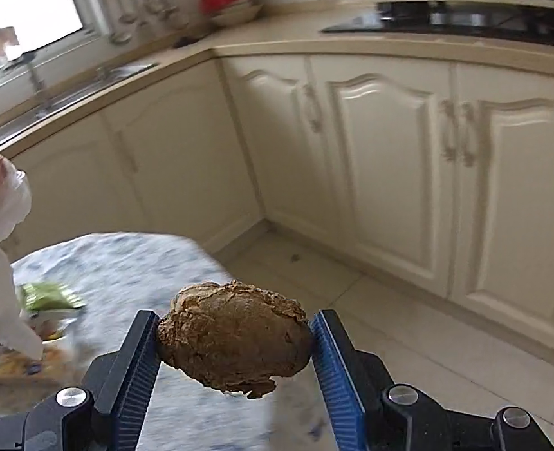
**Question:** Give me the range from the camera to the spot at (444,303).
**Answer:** 1105 mm

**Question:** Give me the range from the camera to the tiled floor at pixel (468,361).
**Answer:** 968 mm

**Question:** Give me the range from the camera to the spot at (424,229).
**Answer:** 1007 mm

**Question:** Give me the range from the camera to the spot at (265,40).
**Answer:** 1046 mm

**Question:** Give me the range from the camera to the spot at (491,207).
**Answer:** 803 mm

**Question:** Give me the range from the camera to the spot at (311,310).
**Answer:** 1262 mm

